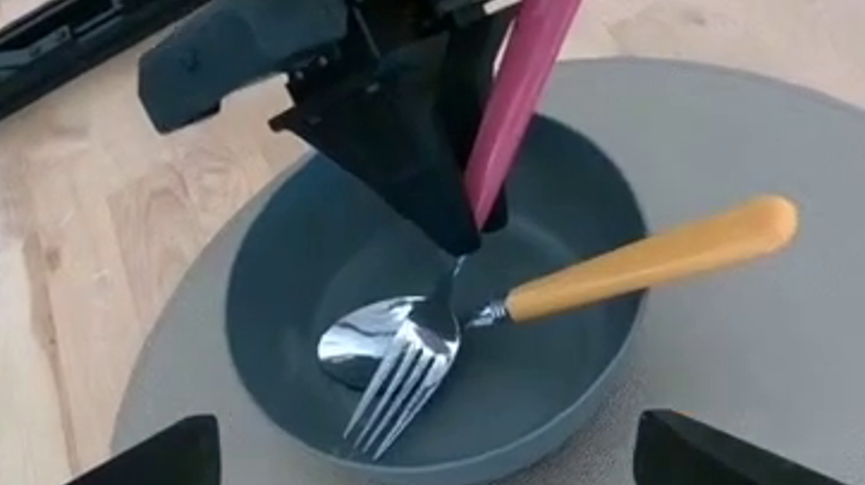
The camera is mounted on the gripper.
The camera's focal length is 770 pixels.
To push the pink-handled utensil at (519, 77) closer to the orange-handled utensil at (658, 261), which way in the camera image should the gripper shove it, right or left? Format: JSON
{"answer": "right"}
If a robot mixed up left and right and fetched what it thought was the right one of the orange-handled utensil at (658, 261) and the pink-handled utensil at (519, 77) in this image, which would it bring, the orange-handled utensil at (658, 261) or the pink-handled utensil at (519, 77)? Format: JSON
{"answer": "the pink-handled utensil"}
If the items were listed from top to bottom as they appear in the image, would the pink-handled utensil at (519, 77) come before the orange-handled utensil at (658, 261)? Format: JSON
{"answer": "yes"}
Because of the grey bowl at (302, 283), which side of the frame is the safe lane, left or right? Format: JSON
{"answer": "right"}
